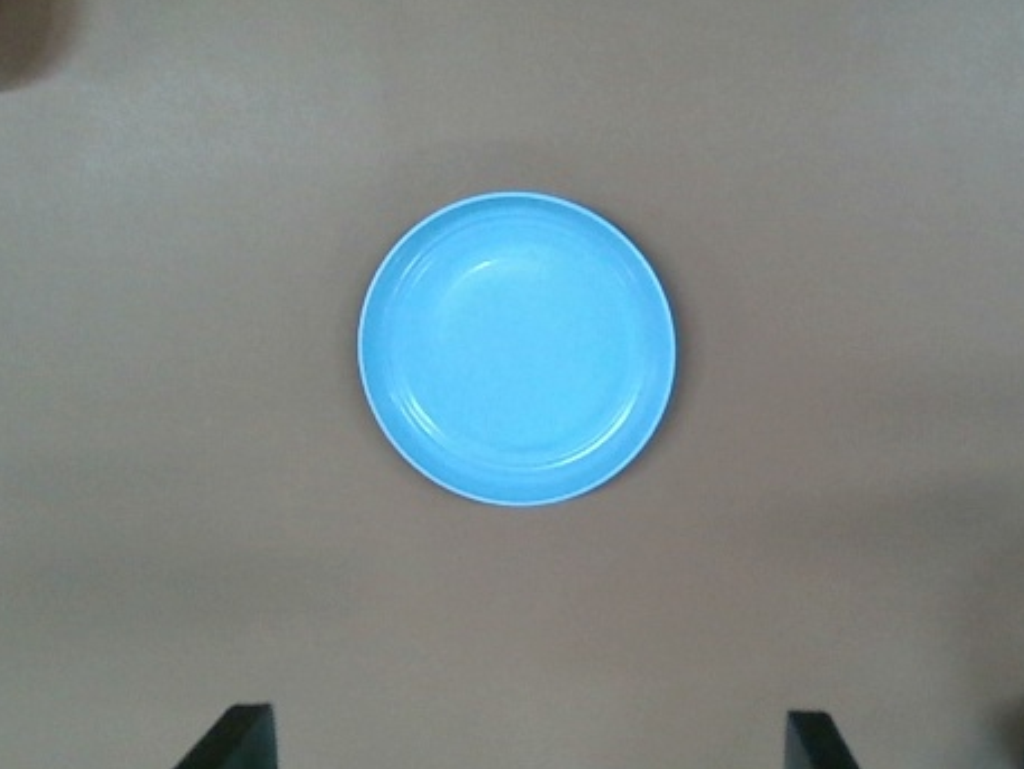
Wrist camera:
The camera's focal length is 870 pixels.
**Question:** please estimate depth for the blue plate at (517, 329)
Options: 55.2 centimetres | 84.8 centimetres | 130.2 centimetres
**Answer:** 55.2 centimetres

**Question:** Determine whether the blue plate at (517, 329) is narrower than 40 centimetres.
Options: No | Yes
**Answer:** Yes

